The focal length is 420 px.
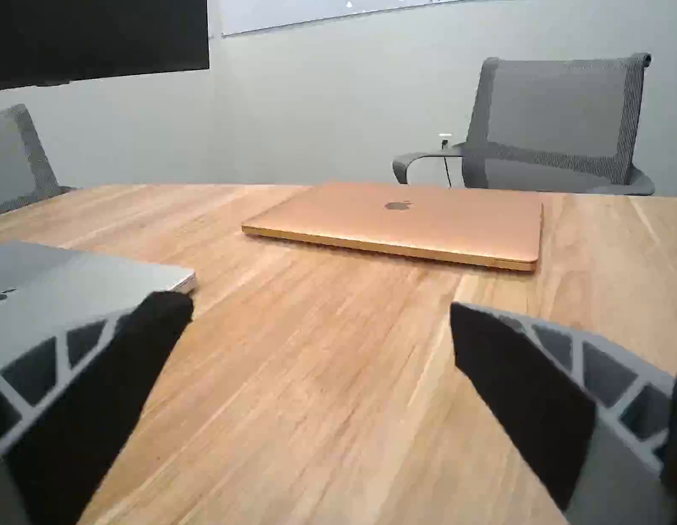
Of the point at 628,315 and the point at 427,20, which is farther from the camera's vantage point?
the point at 427,20

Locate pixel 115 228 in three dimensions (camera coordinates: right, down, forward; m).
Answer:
(-0.297, -0.040, 0.522)

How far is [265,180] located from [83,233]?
7.613 ft

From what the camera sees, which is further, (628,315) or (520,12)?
(520,12)

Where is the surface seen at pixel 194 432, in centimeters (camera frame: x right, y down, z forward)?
(-7.4, 9.0, 21.5)

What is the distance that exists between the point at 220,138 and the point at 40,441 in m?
2.954

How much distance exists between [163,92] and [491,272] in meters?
2.451

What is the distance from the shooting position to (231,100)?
103.39 inches

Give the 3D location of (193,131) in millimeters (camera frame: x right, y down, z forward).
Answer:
(-933, -825, 2496)

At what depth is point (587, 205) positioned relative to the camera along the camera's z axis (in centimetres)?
47.0

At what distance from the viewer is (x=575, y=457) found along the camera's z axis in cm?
7.1

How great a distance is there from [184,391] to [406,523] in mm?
143

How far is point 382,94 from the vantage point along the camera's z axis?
2230mm

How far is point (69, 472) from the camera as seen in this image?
68 millimetres

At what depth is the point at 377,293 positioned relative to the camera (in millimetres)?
331

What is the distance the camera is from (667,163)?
1.749 m

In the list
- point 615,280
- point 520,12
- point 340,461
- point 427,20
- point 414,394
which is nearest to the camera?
point 340,461

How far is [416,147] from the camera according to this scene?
89.79 inches

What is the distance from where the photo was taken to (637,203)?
0.457m

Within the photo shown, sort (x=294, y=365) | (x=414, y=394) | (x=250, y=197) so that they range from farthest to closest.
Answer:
1. (x=250, y=197)
2. (x=294, y=365)
3. (x=414, y=394)

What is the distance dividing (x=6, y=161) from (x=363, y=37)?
1.872m

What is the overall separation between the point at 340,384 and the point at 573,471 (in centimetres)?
18.0

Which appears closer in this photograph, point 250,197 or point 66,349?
point 66,349
